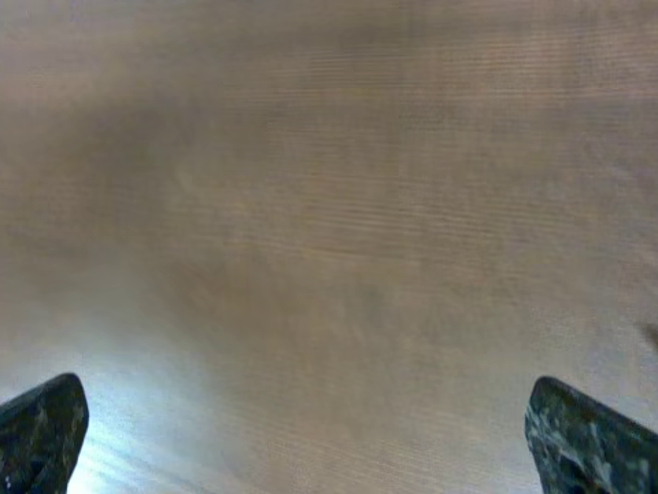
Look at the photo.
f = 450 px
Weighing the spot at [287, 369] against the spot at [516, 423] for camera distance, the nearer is the spot at [516, 423].
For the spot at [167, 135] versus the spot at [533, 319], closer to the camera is the spot at [533, 319].
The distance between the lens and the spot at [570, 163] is 22.3 cm.
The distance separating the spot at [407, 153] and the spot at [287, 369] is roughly 14.5 cm.
